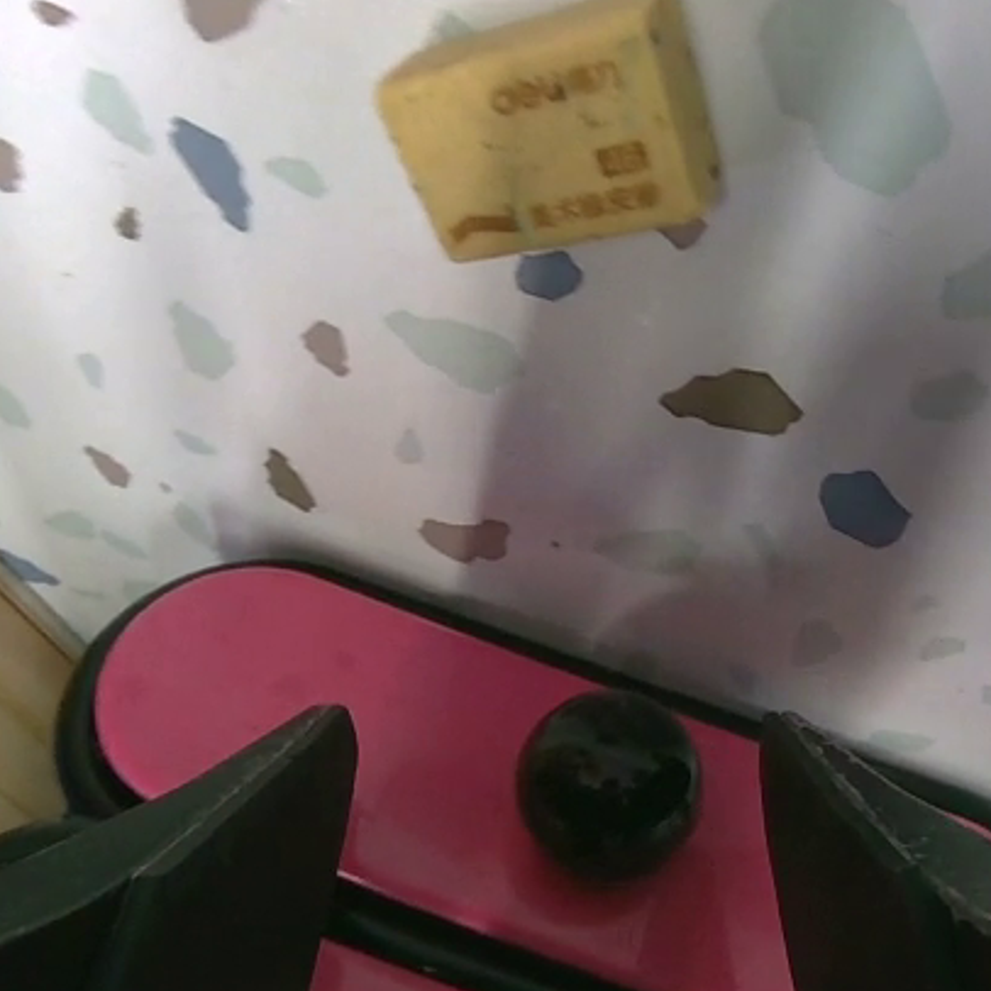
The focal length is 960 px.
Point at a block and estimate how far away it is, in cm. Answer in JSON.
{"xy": [557, 128], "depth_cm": 9.8}
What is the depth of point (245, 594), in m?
0.176
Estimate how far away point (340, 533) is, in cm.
18.6
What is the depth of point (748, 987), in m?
0.149
